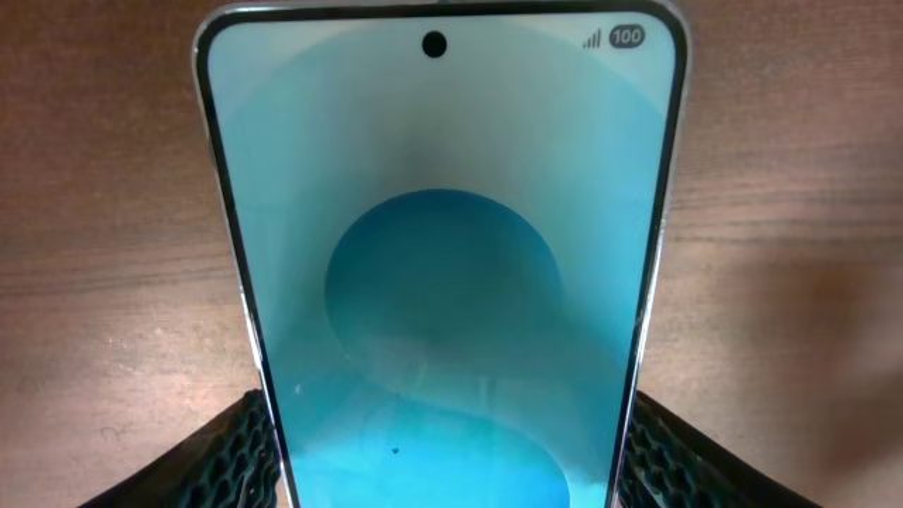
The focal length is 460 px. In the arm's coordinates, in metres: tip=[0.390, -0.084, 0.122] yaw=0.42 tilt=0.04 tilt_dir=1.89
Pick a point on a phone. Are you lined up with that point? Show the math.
Phone: at (443, 134)
Going straight down, the gripper lands at: (448, 417)
Offset right in the picture ≈ -0.001 m
Offset up in the picture ≈ 0.059 m
Picture right, in the arm's axes = (cos(yaw), sin(yaw)) = (cos(0.42), sin(0.42)) = (0.913, 0.408)
Picture up, in the arm's axes = (-sin(yaw), cos(yaw)) = (-0.408, 0.913)
Move = offset right × picture right + offset up × picture up = -0.001 × (0.913, 0.408) + 0.059 × (-0.408, 0.913) = (-0.025, 0.053) m
Target = tip + move = (0.390, -0.084) + (-0.025, 0.053) = (0.365, -0.031) m
Distance to move = √((-0.025)² + 0.053²) = 0.059 m
Lined up (within 0.02 m)? 0.059 ≥ 0.02, so no
